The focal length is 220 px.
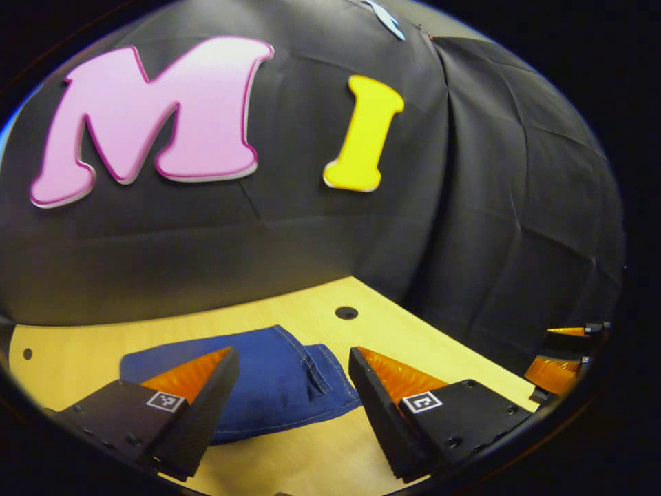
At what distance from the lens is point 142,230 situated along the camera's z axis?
0.829 feet

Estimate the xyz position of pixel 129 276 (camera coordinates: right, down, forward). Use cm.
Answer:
(-35.6, 5.7, 27.6)

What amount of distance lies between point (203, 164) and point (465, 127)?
77.9 cm

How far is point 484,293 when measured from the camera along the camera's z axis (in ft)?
1.877

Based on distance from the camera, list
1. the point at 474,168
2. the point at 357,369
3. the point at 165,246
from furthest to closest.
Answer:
the point at 474,168, the point at 165,246, the point at 357,369

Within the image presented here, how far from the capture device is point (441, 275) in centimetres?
66.8

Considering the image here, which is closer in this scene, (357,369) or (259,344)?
(357,369)

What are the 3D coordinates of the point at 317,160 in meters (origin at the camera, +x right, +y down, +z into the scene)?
(-0.020, -0.178, 0.374)

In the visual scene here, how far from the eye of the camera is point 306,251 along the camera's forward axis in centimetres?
48.9

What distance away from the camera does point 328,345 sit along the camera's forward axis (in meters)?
0.405

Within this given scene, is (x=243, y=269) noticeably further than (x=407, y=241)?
No

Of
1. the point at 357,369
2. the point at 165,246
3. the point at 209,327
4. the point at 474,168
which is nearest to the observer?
the point at 357,369

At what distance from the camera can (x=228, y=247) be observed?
14.70 inches

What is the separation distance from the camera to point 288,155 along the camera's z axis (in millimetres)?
337

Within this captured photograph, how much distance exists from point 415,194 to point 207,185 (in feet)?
1.747

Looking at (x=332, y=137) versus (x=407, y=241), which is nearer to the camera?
(x=332, y=137)

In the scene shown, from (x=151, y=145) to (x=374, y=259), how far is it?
60.5 centimetres

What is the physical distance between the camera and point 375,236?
59.0 cm

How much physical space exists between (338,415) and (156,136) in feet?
1.731

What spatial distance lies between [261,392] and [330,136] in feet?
1.683

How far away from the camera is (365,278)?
658 millimetres

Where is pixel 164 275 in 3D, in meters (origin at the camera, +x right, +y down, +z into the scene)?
(-0.302, 0.058, 0.324)

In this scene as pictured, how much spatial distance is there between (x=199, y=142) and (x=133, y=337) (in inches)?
18.33
